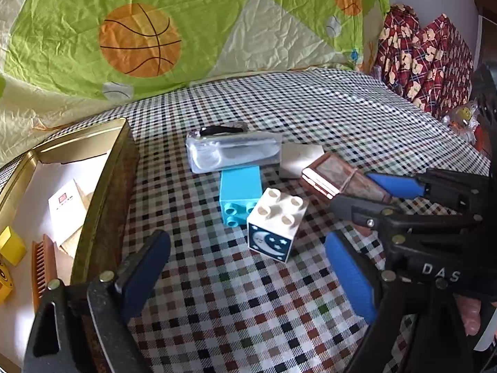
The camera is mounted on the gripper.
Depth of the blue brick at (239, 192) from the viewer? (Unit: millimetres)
153
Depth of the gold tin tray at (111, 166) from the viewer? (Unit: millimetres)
157
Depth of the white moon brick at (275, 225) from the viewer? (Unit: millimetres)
122
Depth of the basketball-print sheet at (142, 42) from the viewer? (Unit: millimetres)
293
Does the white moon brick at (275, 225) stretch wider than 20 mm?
Yes
